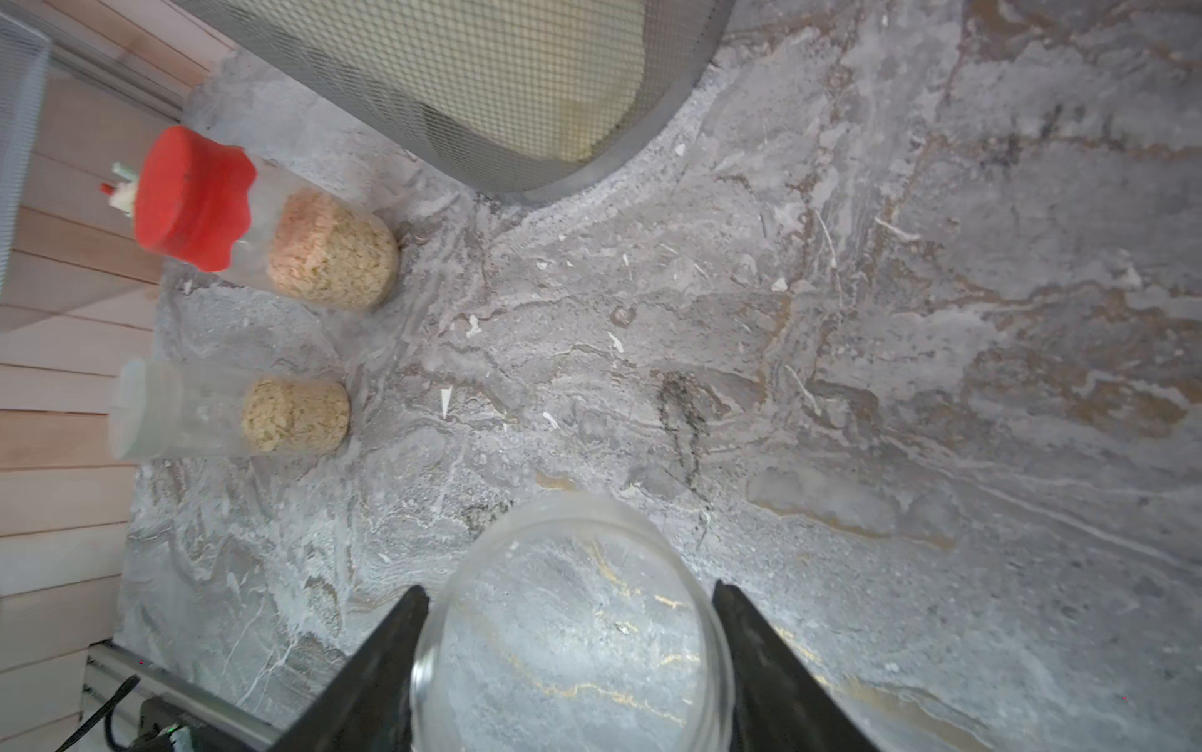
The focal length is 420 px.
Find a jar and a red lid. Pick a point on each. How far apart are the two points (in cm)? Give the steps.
Jar: pixel (227, 212), depth ~ 22.5 cm
Red lid: pixel (198, 176), depth ~ 21.7 cm
Difference in the image plane ~ 1.7 cm
Depth difference = 22.5 - 21.7 = 0.8 cm
Total distance = sqrt(difference in the image plane**2 + depth difference**2) = sqrt(1.7**2 + 0.8**2) = 1.9 cm
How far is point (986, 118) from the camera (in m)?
0.16
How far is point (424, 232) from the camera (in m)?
0.31
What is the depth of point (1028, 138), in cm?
15.5
